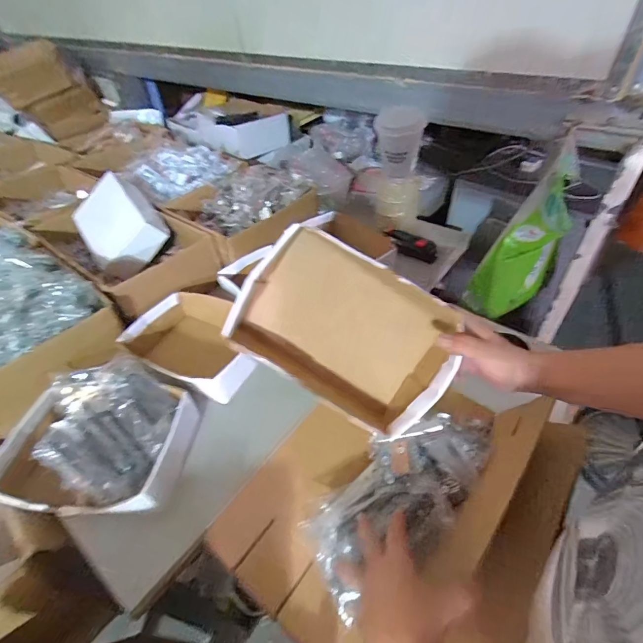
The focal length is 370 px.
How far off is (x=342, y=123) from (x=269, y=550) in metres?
1.269

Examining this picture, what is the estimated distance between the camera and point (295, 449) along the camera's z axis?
0.572 meters

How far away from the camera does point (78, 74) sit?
4.860 feet

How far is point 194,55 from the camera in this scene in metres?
1.106

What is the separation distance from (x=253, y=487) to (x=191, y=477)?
3.87 inches

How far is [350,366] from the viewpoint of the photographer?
0.559 m

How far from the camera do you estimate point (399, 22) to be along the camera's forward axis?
64.6cm

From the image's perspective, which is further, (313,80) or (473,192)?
(473,192)

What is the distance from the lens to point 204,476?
56.4 cm

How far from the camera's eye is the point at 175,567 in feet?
1.576

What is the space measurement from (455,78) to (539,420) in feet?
2.278

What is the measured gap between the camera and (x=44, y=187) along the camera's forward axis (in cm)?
111.4

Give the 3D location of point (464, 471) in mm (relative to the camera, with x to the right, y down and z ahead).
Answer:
(209, 219, 540)

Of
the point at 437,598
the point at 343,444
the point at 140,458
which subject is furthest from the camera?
the point at 343,444

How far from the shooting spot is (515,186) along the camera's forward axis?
1008mm

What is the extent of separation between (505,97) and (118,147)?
1.226 m

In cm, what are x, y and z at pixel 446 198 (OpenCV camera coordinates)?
(48.4, -47.4, 142.5)

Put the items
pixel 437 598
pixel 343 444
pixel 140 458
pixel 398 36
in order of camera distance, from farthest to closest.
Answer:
pixel 398 36 → pixel 343 444 → pixel 140 458 → pixel 437 598

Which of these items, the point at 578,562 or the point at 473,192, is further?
the point at 473,192

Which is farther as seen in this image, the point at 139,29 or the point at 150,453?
the point at 139,29

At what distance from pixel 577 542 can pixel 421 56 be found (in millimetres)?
845

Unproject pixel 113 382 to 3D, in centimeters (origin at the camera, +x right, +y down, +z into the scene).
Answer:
(-31.0, 9.1, 55.1)

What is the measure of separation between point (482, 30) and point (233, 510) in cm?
82.1
